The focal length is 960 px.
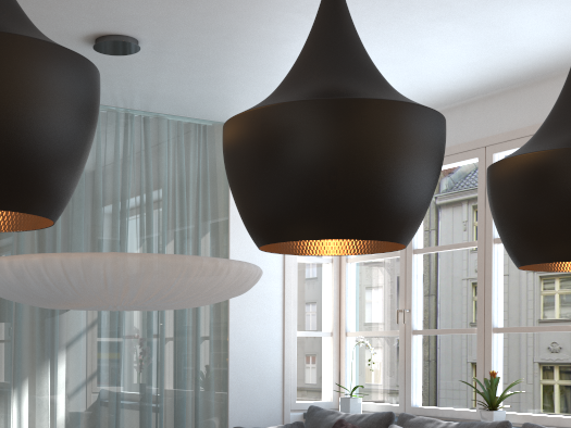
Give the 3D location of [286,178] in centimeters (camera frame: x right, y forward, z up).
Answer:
(0, 168, 6)

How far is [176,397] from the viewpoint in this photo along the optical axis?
6.18 m

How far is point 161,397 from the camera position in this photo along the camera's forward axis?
6.12 meters

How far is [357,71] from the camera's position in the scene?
5.84ft

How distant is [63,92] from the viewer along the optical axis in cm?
136

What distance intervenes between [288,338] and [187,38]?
2542mm

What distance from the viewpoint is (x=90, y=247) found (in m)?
5.97

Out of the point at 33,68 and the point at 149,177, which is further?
the point at 149,177

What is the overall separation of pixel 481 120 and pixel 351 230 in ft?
15.0

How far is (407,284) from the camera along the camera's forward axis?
6.48 m

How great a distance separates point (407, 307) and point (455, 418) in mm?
825

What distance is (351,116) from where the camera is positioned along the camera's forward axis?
1655mm

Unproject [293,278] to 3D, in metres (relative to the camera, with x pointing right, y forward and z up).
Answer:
(0.05, 6.82, -0.46)

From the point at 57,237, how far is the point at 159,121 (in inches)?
42.0

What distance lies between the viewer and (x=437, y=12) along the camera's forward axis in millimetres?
4693

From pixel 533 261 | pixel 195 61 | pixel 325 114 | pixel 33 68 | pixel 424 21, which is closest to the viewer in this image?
pixel 33 68

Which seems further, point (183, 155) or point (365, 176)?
point (183, 155)

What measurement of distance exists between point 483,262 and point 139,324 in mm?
2155

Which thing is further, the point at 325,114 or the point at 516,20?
the point at 516,20

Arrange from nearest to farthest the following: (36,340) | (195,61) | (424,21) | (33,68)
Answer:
(33,68) → (424,21) → (195,61) → (36,340)

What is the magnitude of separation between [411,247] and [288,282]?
2.94 ft

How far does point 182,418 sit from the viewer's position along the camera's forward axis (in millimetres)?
6185

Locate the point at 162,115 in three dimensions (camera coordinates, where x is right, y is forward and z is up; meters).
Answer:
(-0.80, 6.38, 0.64)
